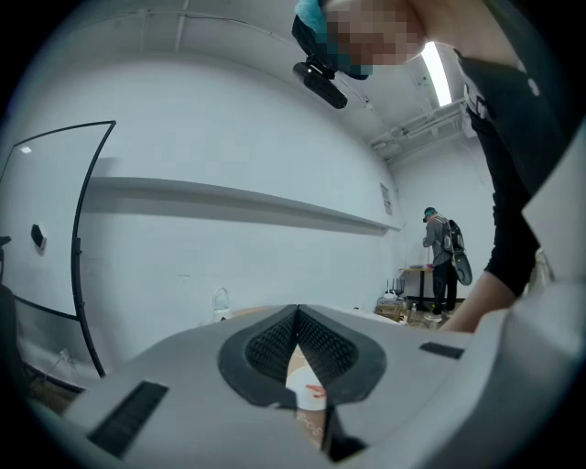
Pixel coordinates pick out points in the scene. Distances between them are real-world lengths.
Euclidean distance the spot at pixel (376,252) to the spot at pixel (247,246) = 1.723 m
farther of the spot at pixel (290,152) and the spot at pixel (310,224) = The spot at pixel (310,224)
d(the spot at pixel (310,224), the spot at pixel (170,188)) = 1.036 m
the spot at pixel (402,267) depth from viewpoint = 2.155 m
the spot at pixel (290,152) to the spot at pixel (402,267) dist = 2.660 m
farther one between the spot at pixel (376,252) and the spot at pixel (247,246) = The spot at pixel (376,252)
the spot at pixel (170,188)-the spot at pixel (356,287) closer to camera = The spot at pixel (170,188)
